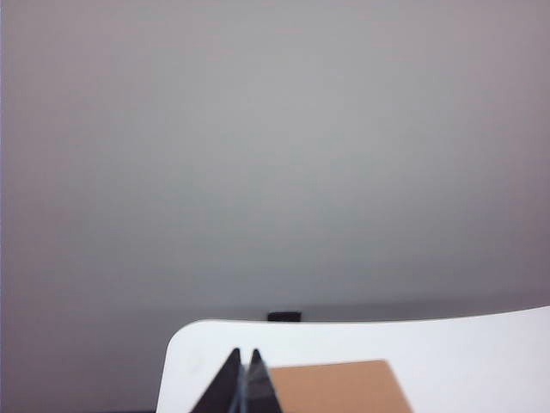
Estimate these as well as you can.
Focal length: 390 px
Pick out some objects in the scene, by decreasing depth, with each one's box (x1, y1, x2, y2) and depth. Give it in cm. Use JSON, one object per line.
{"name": "black plastic part", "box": [267, 311, 302, 322], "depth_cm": 100.9}
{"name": "brown cardboard box", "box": [271, 361, 412, 413], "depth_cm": 46.9}

